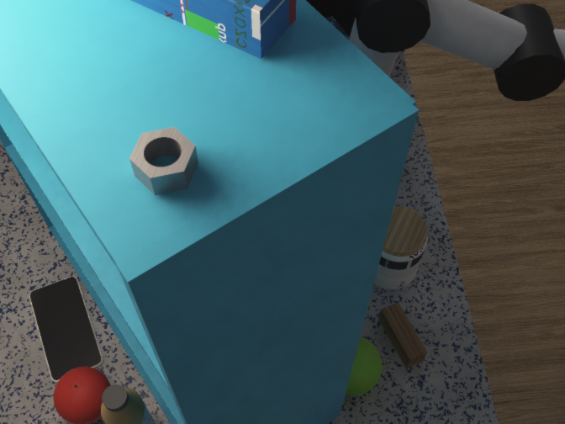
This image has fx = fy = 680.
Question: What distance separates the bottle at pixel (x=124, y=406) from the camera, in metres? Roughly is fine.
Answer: about 0.83 metres

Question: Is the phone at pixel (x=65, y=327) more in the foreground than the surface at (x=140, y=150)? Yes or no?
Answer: no

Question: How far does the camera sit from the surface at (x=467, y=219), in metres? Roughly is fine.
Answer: about 1.87 metres

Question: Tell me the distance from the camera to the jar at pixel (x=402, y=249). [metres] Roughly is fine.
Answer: about 0.97 metres

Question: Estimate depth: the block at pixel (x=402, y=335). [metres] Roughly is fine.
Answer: about 0.99 metres

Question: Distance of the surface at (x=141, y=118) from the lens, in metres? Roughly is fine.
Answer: about 0.41 metres

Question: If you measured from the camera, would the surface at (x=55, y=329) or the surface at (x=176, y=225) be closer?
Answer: the surface at (x=176, y=225)

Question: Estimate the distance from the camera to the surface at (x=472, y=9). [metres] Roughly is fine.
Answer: about 0.91 metres

